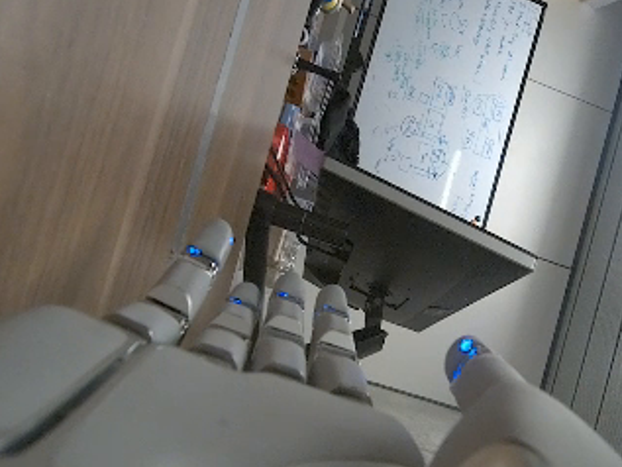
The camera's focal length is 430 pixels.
camera proximity the spot at pixel (65, 95) vs the spot at pixel (460, 114):
The spot at pixel (65, 95)
lens-to-spot at pixel (581, 395) distance:
6 ft
distance between the spot at pixel (615, 53) and the spot at pixel (467, 95):
3 ft
the spot at pixel (607, 16) observed depth:
8 ft
the spot at pixel (467, 95) depth (from camera):
7 ft
d(the spot at pixel (607, 16), the spot at pixel (581, 395)):
6 ft
camera depth of the spot at pixel (436, 197):
7 ft
